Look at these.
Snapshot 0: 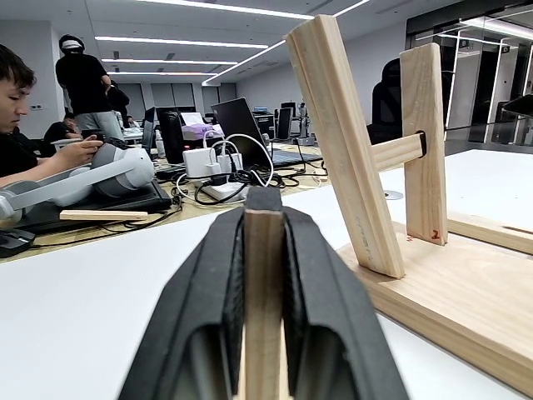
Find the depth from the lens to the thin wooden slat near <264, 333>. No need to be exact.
~88 millimetres.
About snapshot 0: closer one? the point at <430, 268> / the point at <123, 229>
The point at <430, 268>.
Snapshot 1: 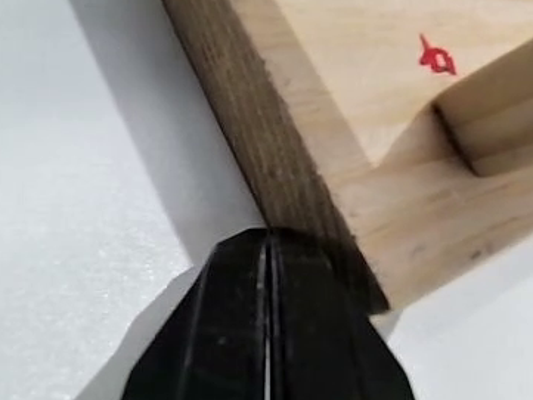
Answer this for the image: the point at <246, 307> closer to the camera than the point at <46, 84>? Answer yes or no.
Yes.
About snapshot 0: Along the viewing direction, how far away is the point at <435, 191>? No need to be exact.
~239 millimetres.
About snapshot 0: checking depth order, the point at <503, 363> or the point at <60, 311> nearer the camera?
The point at <503, 363>.
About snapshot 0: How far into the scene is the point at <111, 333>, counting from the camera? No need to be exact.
~188 millimetres.
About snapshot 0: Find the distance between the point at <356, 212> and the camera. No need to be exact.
~197 millimetres.
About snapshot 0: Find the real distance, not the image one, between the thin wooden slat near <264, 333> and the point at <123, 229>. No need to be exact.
~399 millimetres.
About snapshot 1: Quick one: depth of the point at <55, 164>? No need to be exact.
~90 millimetres.
